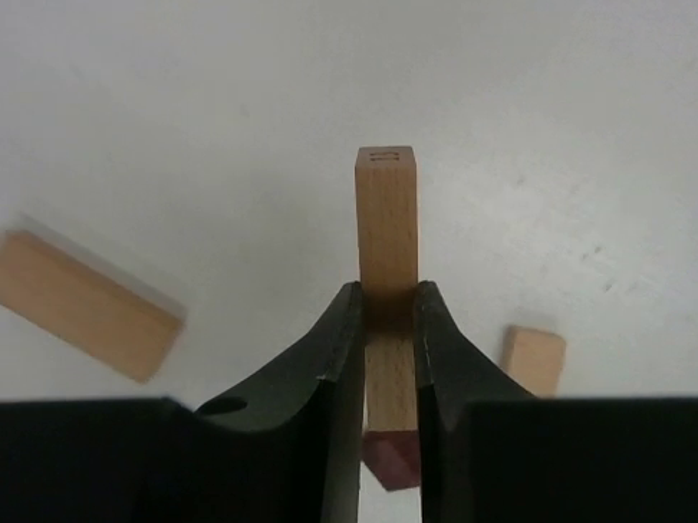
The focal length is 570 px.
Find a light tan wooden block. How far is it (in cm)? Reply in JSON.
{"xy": [29, 276], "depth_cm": 24.1}
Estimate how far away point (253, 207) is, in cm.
25.7
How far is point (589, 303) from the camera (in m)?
0.266
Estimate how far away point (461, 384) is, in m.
0.082
